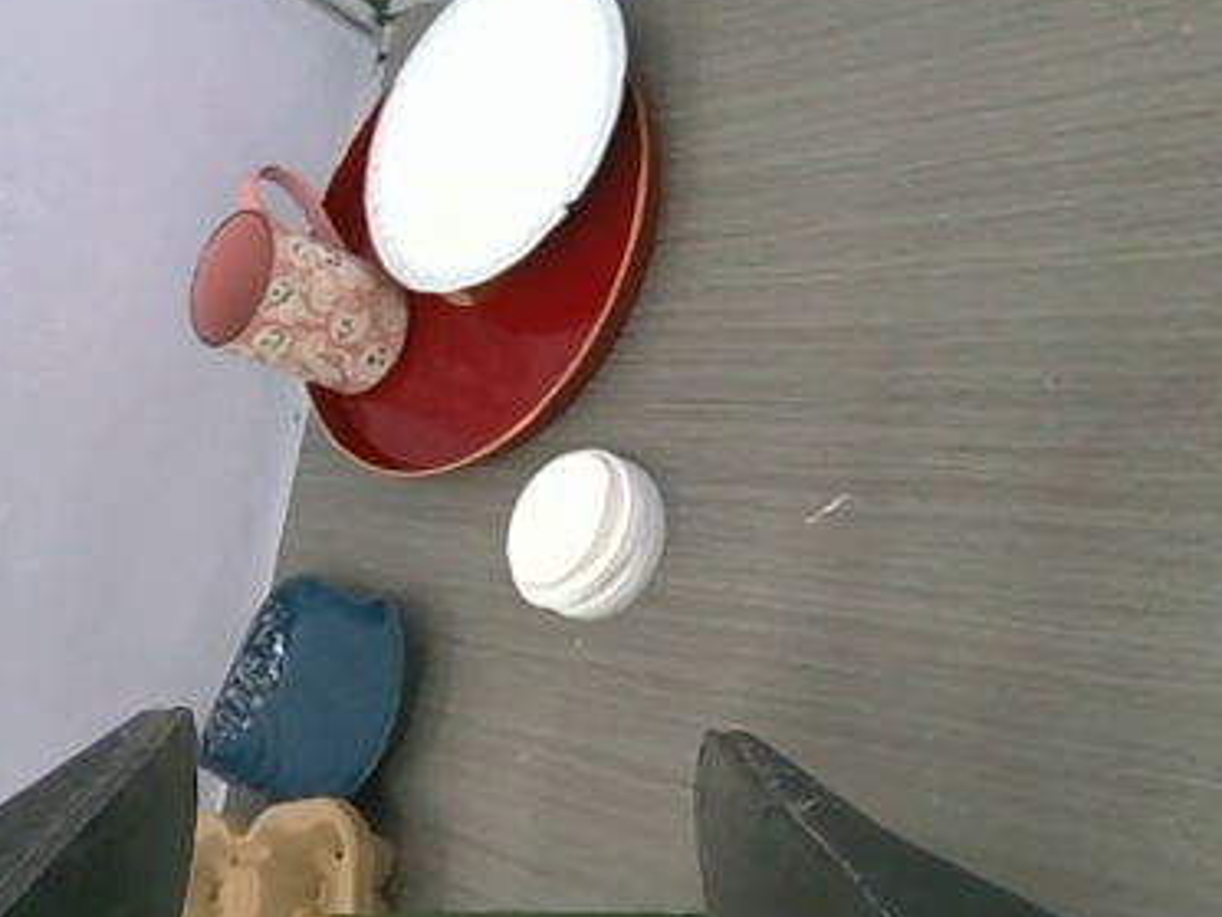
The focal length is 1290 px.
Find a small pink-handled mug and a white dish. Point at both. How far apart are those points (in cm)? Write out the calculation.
Small pink-handled mug: pixel (280, 297), depth ≈ 77.1 cm
White dish: pixel (500, 116), depth ≈ 77.9 cm
Difference across the image ≈ 17.3 cm
Depth difference = 77.9 − 77.1 = 0.8 cm
Straight-line distance = √(difference across the image² + depth difference²) = √(17.3² + 0.8²) = 17.3 cm
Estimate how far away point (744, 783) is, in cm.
12.5
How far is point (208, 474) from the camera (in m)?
0.949
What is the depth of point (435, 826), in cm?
76.2
